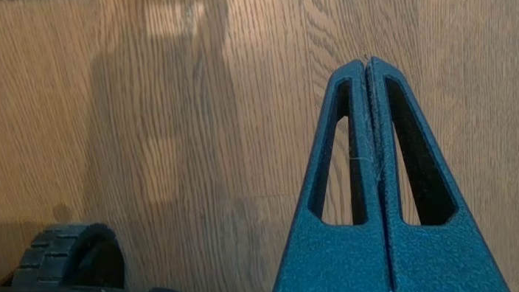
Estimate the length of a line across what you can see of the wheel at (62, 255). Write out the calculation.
Actual span ≈ 11.2 cm
Edge pixels: (23, 255), (122, 255)
Span in pixels = 122 - 23 = 99 px
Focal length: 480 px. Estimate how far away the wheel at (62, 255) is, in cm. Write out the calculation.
Depth = focal length · actual span / span in pixels = 480 · 11.2 / 99 = 54.3 cm
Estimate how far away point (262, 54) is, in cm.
55.2
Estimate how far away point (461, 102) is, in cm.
54.4
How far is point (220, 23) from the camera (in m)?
0.549
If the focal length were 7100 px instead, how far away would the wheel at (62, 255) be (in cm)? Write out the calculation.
Depth = focal length · actual span / span in pixels = 7100 · 11.2 / 99 = 803.2 cm
